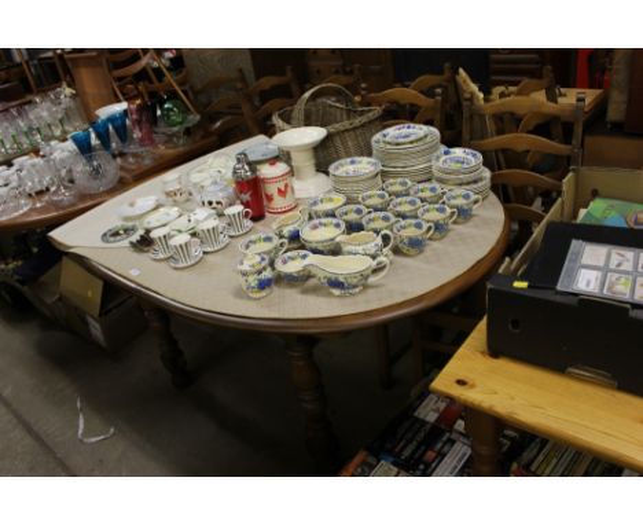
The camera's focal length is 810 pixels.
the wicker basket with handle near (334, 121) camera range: 311.6cm
